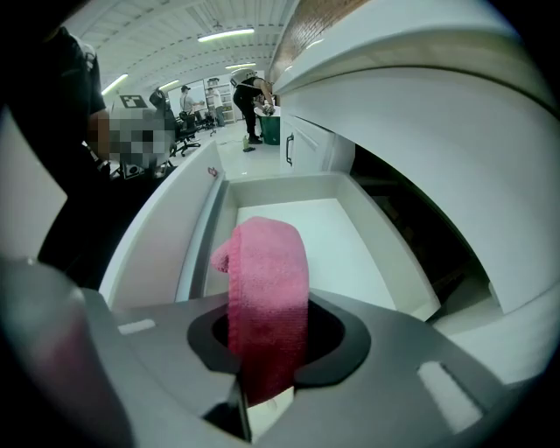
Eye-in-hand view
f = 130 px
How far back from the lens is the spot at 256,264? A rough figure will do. about 7 cm
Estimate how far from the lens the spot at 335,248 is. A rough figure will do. about 20 cm
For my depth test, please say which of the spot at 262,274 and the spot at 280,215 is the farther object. the spot at 280,215
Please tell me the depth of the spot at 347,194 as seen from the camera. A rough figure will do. about 23 cm
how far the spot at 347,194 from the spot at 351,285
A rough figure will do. about 16 cm
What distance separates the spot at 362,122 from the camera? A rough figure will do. about 11 cm
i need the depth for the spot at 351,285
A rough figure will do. about 15 cm
